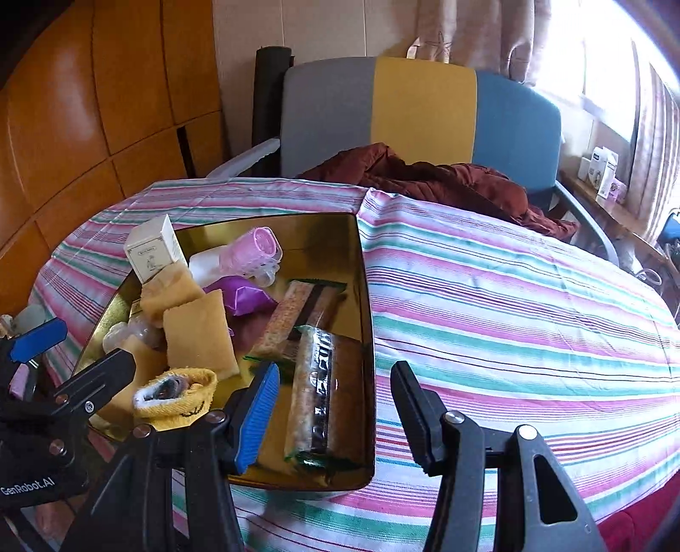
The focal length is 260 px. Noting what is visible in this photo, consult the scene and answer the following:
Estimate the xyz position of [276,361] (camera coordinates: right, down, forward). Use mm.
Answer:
(-47, 54, 207)

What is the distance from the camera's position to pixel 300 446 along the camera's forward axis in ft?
0.455

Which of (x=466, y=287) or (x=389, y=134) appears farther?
(x=389, y=134)

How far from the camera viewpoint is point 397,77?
672 mm

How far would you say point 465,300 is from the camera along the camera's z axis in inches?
10.70

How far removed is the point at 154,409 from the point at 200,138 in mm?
1382

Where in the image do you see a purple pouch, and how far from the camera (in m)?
(244, 293), 0.242 m

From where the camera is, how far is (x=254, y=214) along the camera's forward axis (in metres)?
0.421

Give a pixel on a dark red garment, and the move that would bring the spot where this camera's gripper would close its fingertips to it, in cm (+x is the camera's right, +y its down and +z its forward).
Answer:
[425, 183], offset (19.7, -28.4, 37.8)

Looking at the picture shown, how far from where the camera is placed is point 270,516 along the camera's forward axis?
0.133 m

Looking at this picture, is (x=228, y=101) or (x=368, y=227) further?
(x=228, y=101)

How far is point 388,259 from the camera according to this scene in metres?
0.319

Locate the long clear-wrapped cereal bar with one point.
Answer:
(314, 391)

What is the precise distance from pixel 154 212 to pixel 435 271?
61.8cm

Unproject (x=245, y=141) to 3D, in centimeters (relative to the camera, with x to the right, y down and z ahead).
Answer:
(-50.9, -88.7, 124.0)

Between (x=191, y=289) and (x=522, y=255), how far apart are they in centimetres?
44.7

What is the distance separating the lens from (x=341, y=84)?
2.439 ft

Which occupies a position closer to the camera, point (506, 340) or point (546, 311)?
point (506, 340)

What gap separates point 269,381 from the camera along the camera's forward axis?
10.4 cm

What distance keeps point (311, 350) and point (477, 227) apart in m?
0.357
